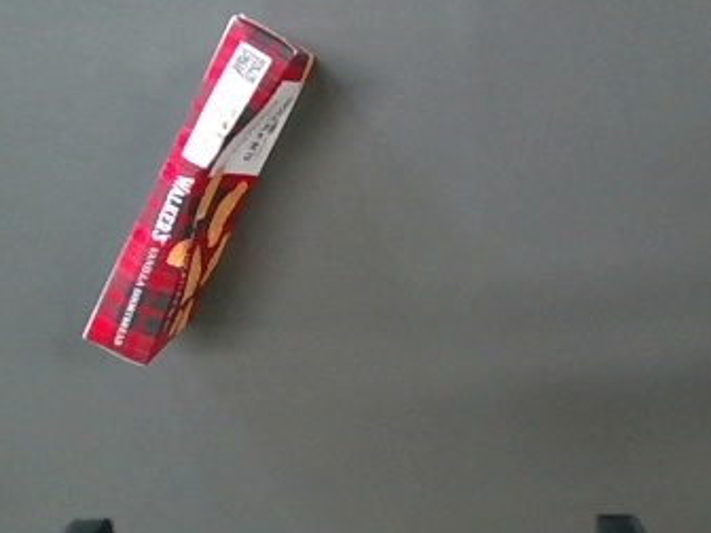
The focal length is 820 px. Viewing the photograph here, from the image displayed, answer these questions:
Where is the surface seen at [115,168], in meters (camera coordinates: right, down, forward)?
(-0.166, -0.068, 0.580)

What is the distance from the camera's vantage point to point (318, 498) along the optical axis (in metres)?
0.62

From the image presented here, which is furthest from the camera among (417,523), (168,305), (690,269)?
(417,523)

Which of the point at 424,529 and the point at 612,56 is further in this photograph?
the point at 424,529

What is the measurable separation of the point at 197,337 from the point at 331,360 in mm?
98

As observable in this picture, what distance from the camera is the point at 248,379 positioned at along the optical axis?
1.988 feet

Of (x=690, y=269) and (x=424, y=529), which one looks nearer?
(x=690, y=269)

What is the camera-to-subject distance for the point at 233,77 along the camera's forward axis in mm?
457

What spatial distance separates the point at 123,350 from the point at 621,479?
1.202ft

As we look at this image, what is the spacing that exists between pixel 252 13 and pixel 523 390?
1.067 feet

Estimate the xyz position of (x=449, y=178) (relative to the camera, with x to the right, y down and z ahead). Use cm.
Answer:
(6.6, -6.1, 57.0)

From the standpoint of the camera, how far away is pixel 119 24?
56.1 centimetres

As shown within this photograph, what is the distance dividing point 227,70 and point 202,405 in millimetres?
264

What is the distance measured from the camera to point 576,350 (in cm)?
58.5

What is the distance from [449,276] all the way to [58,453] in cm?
31.9

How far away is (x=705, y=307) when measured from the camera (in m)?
0.57

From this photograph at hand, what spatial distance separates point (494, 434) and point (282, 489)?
16.3cm

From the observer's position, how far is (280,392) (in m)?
0.61

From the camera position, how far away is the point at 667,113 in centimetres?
55.0

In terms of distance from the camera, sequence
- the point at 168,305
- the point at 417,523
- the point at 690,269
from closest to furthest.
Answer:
the point at 168,305, the point at 690,269, the point at 417,523

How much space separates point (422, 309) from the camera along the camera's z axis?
58.8cm

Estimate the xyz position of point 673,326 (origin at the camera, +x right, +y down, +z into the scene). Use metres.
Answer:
(0.229, 0.043, 0.576)

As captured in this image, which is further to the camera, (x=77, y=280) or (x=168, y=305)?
(x=77, y=280)
